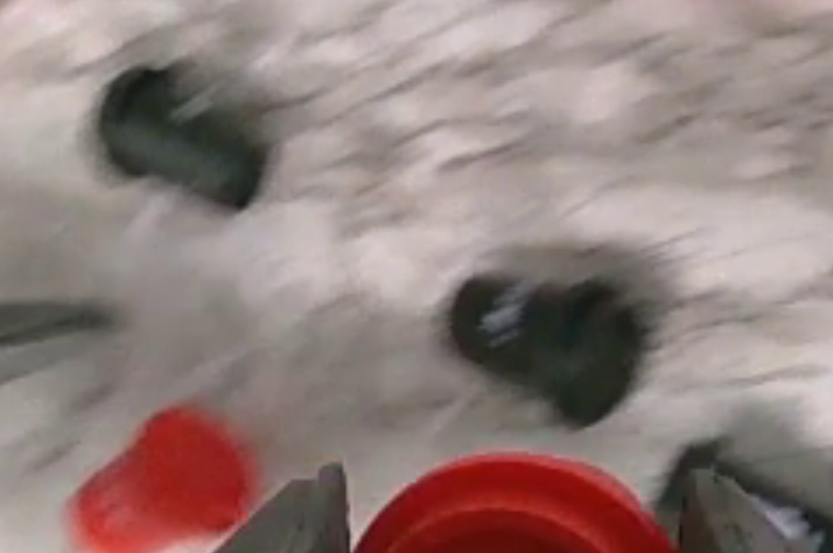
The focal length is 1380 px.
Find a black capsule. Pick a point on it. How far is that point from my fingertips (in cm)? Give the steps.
Where the fingertips would meet: pixel (483, 517), depth ≈ 14.9 cm
Black capsule: pixel (159, 131), depth ≈ 36.7 cm
Forward = object depth - fingertip depth = 36.7 - 14.9 = 21.8 cm
Right of the fingertips ≈ -9.5 cm
Down from the fingertips ≈ -7.7 cm
Straight-line distance = √(forward² + right² + down²) = √(21.8² + (-9.5)² + (-7.7)²) = 25.0 cm
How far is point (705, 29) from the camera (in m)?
0.35
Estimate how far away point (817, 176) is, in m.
0.33
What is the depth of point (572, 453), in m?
0.34
